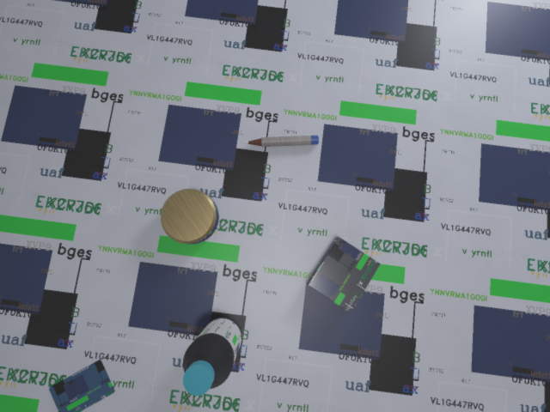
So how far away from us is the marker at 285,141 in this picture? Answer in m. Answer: 0.536
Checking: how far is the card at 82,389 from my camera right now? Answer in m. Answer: 0.496
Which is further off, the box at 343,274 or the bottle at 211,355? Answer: box
